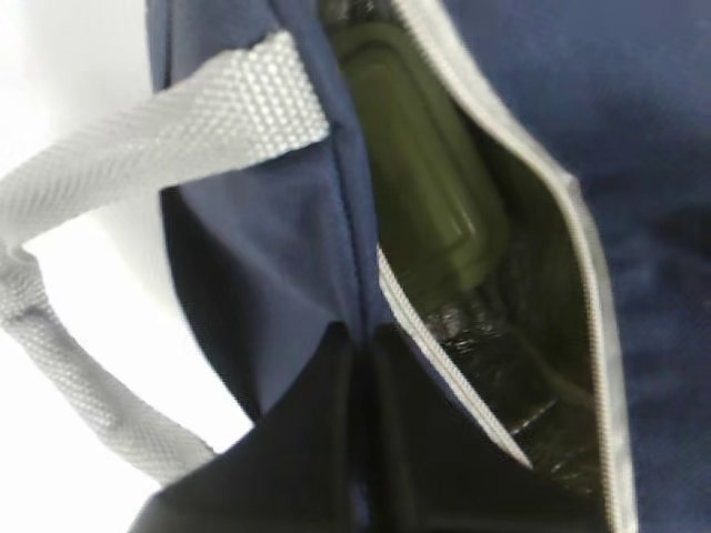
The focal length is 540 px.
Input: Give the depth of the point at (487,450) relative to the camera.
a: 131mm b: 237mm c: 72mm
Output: c: 72mm
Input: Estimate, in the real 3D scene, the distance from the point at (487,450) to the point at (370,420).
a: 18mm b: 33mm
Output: b: 33mm
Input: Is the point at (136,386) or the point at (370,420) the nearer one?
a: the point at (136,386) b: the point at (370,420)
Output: b: the point at (370,420)
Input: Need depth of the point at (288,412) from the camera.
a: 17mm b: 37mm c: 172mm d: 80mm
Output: d: 80mm
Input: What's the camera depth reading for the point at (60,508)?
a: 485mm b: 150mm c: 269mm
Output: c: 269mm
